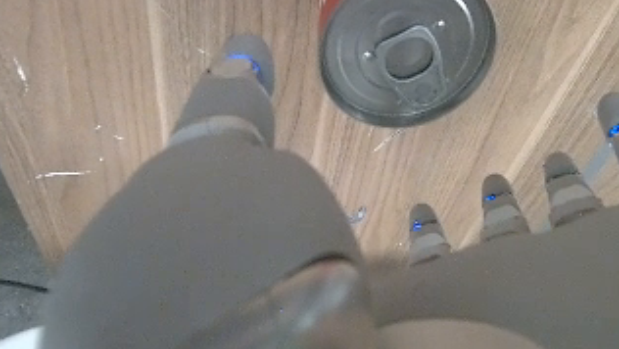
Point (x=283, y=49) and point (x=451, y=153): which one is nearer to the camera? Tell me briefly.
Should be point (x=283, y=49).
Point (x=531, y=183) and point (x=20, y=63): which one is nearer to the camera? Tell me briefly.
Should be point (x=20, y=63).
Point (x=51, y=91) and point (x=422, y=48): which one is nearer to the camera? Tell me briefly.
Should be point (x=422, y=48).
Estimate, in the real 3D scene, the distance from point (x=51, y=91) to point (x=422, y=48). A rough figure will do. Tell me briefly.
About 0.24 metres apart.
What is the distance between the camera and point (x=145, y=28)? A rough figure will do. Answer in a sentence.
The camera is 0.26 metres from point (x=145, y=28).
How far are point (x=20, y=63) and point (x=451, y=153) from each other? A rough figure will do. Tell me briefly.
Just about 0.30 metres.
